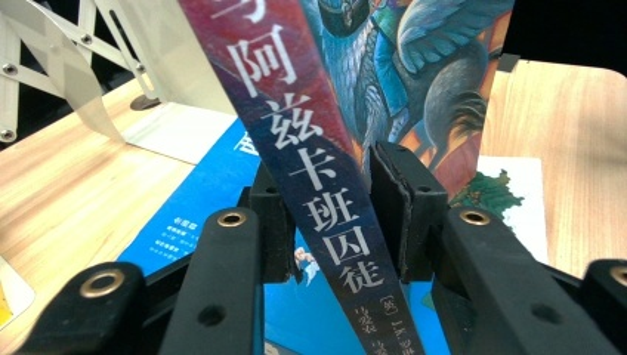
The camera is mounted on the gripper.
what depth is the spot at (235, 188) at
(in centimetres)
Estimated at 23.7 centimetres.
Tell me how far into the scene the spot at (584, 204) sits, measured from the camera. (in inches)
That's 9.1 inches.
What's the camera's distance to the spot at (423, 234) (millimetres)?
It's roughly 81 millimetres from the lens.
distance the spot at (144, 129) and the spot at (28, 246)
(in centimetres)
About 16.2 centimetres, straight-line.
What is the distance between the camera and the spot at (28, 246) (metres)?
It's about 0.263 metres away.
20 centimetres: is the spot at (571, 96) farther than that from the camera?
yes
